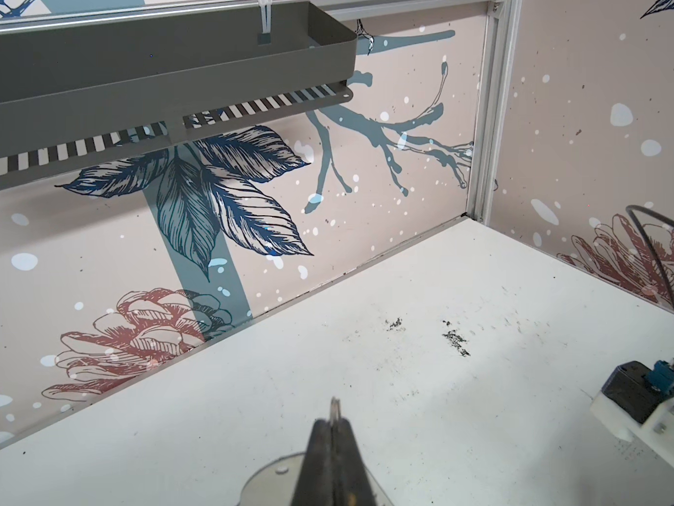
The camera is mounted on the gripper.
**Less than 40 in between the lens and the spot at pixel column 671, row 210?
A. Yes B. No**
A

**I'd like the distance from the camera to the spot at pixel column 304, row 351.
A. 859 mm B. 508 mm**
B

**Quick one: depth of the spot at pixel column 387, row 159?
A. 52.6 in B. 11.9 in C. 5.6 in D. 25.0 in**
D

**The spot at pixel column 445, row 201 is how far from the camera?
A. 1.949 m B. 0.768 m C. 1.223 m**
B

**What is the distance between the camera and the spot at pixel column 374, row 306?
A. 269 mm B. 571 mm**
B

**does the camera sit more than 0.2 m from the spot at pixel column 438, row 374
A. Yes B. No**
A

